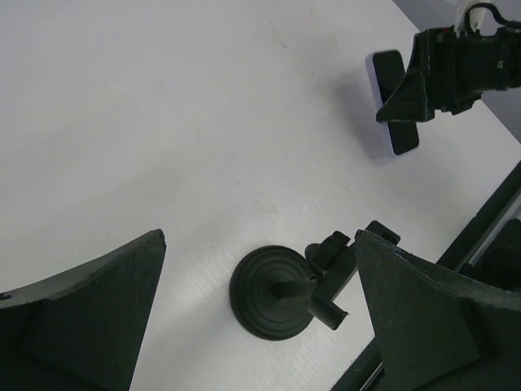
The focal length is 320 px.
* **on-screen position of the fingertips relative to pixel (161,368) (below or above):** above
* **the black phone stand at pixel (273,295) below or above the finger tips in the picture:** below
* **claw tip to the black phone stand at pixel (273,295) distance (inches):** 9.9
